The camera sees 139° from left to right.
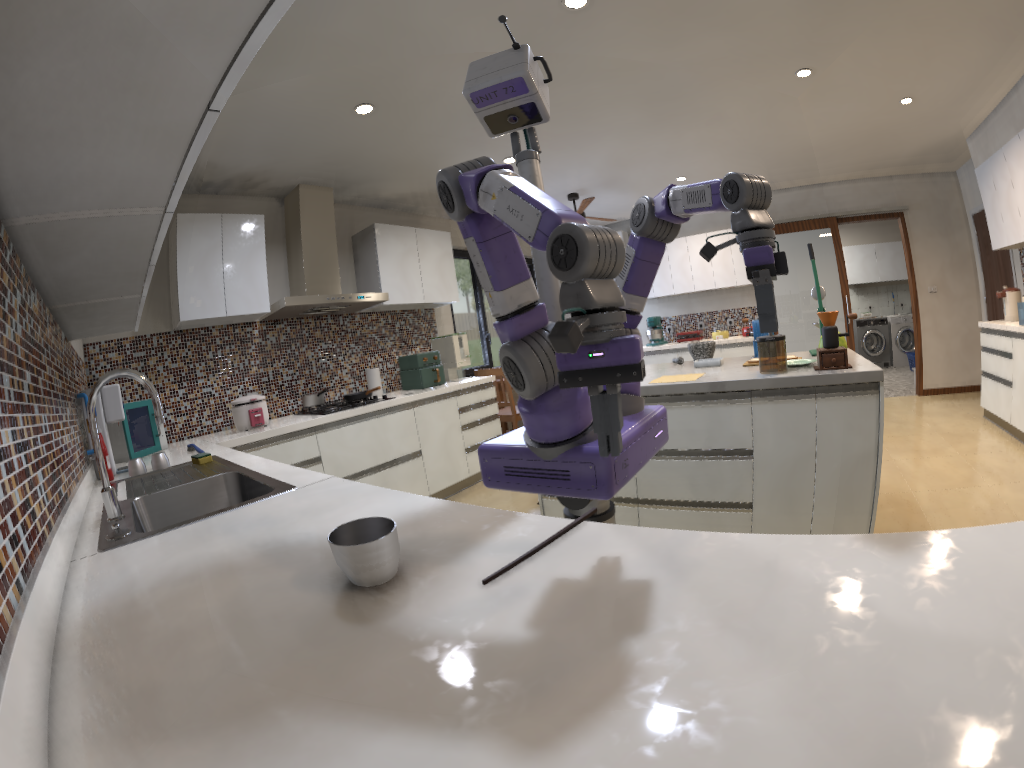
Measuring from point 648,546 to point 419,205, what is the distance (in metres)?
3.85

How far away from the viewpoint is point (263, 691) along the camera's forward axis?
0.818 ft

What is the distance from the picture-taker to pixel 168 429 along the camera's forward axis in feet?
6.75

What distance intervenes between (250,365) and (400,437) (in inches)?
47.26

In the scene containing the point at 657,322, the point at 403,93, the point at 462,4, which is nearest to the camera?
the point at 462,4

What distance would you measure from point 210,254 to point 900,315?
344.13 inches

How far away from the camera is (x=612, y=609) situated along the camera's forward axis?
13.60 inches

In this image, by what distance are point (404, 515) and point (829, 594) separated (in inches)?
23.93

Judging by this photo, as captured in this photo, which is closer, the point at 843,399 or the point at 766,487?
the point at 843,399

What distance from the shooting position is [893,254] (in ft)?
15.83

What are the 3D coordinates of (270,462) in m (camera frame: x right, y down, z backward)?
(-0.789, 0.256, -1.212)

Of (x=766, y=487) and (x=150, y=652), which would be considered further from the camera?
(x=766, y=487)

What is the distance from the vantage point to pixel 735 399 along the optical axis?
152.3 cm

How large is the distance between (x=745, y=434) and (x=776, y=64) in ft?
6.92

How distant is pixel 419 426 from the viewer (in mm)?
3018

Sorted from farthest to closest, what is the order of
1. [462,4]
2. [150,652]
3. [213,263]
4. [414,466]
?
[414,466] > [213,263] > [462,4] > [150,652]

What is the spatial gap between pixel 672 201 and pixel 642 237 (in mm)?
127

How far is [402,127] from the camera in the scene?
2192mm

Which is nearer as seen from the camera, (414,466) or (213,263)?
(213,263)

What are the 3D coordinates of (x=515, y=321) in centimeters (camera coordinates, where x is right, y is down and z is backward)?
(0.6, -10.4, -69.8)

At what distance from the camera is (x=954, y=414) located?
7.942 ft

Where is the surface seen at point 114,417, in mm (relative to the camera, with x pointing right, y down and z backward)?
(-1668, 141, -1215)

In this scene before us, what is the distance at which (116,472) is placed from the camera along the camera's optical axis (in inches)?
47.21
